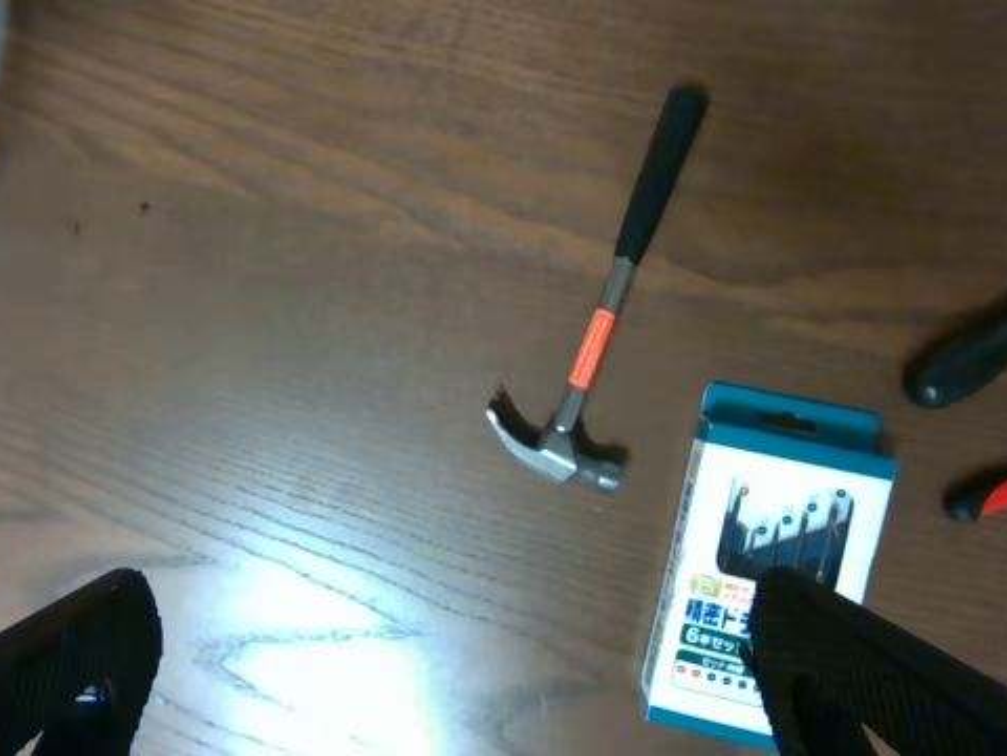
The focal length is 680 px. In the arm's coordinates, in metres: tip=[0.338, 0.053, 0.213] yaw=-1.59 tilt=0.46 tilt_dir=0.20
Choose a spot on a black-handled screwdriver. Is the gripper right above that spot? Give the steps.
Black-handled screwdriver: at (1003, 347)
Going straight down, the gripper lands at: (496, 460)
Gap right in the image ≈ 0.209 m
Gap up in the image ≈ 0.051 m
Image right, in the arm's axes = (cos(yaw), sin(yaw)) = (cos(-1.59), sin(-1.59)) = (-0.019, -1.000)
Image up, in the arm's axes = (-sin(yaw), cos(yaw)) = (1.000, -0.019)
Move = gap right × image right + gap up × image up = 0.209 × (-0.019, -1.000) + 0.051 × (1.000, -0.019) = (0.047, -0.210) m
New position = tip + move = (0.338, 0.053) + (0.047, -0.210) = (0.385, -0.157) m
Length of the move = √(0.047² + (-0.210)²) = 0.215 m
Lined up (within 0.02 m)? 0.215 ≥ 0.02, so no
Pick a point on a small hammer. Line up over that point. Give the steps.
Small hammer: at (605, 316)
Going straight down, the gripper lands at: (496, 460)
Gap right in the image ≈ 0.049 m
Gap up in the image ≈ 0.066 m
Image right, in the arm's axes = (cos(yaw), sin(yaw)) = (cos(-1.59), sin(-1.59)) = (-0.019, -1.000)
Image up, in the arm's axes = (-sin(yaw), cos(yaw)) = (1.000, -0.019)
Move = gap right × image right + gap up × image up = 0.049 × (-0.019, -1.000) + 0.066 × (1.000, -0.019) = (0.065, -0.050) m
New position = tip + move = (0.338, 0.053) + (0.065, -0.050) = (0.403, 0.003) m
Length of the move = √(0.065² + (-0.050)²) = 0.082 m
Lined up before moving (within 0.02 m)? 0.082 ≥ 0.02, so no
